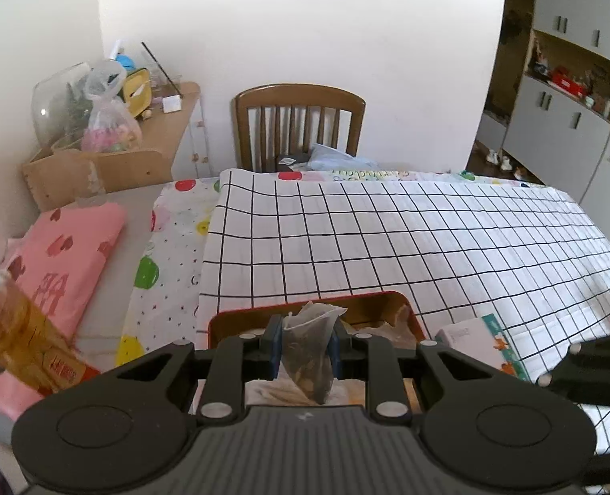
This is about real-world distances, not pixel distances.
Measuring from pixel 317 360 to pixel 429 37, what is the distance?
1.286 m

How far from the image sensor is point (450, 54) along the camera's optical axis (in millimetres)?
962

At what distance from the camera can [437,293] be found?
1.147ft

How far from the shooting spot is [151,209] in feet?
1.453

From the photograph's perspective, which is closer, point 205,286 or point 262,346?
point 262,346

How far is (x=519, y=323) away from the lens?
31.3 centimetres

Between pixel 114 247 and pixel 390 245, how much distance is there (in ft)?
1.312

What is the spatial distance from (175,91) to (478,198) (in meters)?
0.917

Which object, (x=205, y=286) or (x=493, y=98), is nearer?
(x=205, y=286)

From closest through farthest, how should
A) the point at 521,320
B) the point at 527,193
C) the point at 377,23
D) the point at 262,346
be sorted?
the point at 262,346, the point at 521,320, the point at 527,193, the point at 377,23

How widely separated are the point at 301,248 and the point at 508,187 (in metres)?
0.520

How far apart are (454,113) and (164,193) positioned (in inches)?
50.65

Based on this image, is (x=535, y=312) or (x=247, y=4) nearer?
(x=535, y=312)

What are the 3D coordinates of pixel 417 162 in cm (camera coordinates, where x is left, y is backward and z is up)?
(-53.6, -133.0, 41.1)

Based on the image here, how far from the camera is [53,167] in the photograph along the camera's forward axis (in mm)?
406

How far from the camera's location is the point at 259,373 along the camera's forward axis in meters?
0.094

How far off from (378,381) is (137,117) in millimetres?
897

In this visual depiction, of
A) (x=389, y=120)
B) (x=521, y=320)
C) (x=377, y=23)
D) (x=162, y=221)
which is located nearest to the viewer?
(x=521, y=320)

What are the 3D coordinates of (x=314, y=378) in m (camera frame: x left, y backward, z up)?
(-0.004, -0.128, -0.059)

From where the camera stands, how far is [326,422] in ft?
0.184

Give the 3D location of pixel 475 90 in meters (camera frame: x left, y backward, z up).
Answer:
(-0.794, -1.093, 0.738)

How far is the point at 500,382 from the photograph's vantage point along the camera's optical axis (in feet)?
0.191

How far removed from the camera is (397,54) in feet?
3.132
